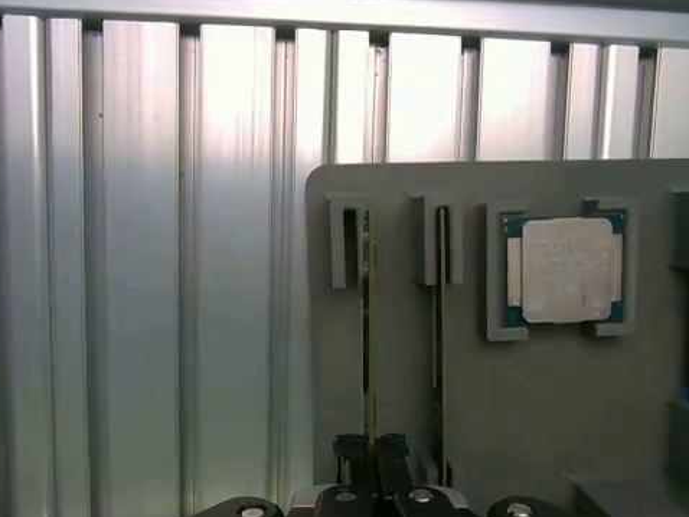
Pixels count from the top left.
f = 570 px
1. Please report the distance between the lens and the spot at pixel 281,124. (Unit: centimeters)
About 24.7 cm.
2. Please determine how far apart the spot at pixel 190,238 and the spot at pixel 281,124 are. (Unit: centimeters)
My estimate is 6.3 cm.
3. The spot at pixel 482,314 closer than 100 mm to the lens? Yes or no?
No.
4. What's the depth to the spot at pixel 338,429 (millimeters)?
About 244 mm from the camera.
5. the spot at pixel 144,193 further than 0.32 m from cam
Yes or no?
No.
